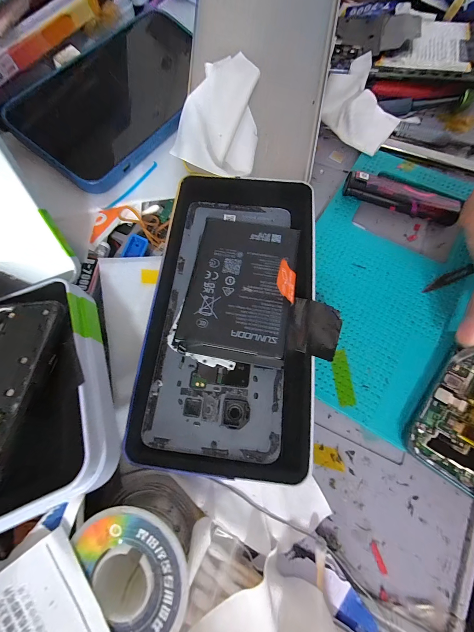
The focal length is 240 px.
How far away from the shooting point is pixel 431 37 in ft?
0.671

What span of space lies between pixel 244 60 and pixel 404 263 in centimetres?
18.6

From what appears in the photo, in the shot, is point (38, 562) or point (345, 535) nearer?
point (38, 562)

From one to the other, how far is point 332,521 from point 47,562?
131 mm

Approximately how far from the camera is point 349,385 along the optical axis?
5.70 inches

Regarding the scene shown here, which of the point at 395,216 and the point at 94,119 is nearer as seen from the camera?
the point at 395,216

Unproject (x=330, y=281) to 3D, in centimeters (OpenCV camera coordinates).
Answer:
(6.2, -2.4, 16.5)

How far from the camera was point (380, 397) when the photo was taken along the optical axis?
14.3 cm

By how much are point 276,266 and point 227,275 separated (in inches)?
1.22

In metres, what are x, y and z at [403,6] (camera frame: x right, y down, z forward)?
(0.149, -0.279, 0.220)

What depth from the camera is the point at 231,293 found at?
14.6 centimetres

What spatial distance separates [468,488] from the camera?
12.0 centimetres

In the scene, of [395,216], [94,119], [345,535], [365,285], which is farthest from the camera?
[94,119]

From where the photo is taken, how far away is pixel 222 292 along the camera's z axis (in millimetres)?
146

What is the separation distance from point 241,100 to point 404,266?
168 mm

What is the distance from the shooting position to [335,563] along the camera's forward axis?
118mm

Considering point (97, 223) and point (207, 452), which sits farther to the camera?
point (97, 223)

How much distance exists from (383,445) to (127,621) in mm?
141

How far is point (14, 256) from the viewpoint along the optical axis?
0.439ft

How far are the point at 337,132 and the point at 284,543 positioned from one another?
0.282 m

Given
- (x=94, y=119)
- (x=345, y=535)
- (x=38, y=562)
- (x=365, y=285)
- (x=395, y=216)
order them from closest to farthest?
(x=38, y=562) → (x=345, y=535) → (x=365, y=285) → (x=395, y=216) → (x=94, y=119)

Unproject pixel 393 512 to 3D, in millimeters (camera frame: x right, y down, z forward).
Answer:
(81, 102, 129)

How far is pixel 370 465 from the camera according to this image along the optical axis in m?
0.136
